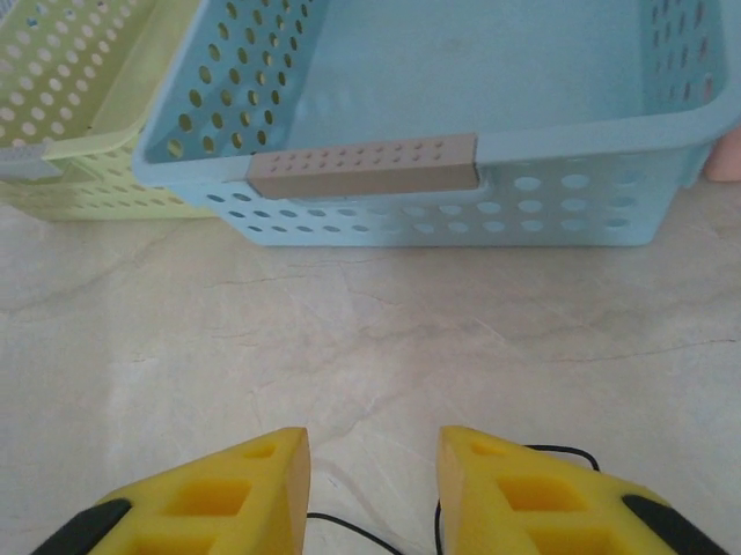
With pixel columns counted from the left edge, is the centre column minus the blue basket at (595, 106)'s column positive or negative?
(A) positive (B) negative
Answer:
B
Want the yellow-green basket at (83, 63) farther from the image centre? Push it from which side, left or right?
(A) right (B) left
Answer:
A
